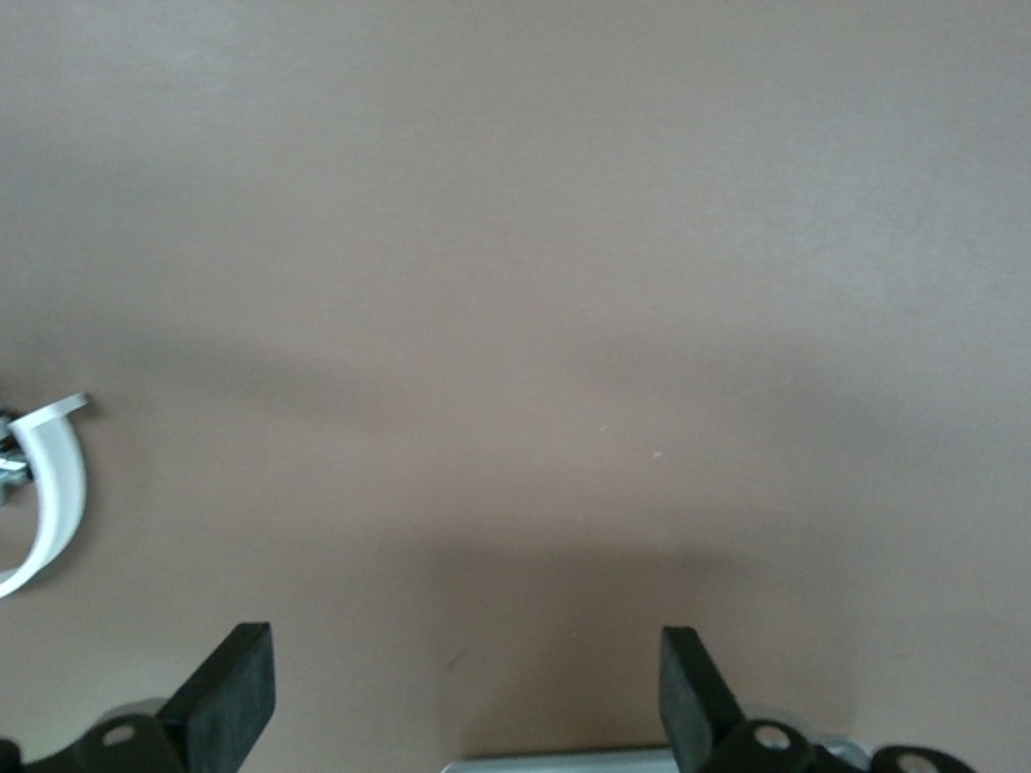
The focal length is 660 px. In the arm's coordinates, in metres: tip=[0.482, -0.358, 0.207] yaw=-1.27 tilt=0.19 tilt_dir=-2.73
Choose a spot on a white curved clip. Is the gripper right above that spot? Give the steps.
White curved clip: pixel (44, 433)
Where the gripper would land: (480, 418)
Error right in the picture: about -0.234 m
Error up in the picture: about 0.002 m
Picture right, in the arm's axes = (cos(yaw), sin(yaw)) = (cos(-1.27), sin(-1.27)) = (0.296, -0.955)
Picture up, in the arm's axes = (-sin(yaw), cos(yaw)) = (0.955, 0.296)
Move = error right * picture right + error up * picture up = -0.234 * (0.296, -0.955) + 0.002 * (0.955, 0.296) = (-0.067, 0.224) m
Goal = tip + move = (0.482, -0.358) + (-0.067, 0.224) = (0.415, -0.134) m
Length of the move = sqrt((-0.067)^2 + 0.224^2) = 0.234 m
Lined up (within 0.02 m)? 0.234 >= 0.02, so no
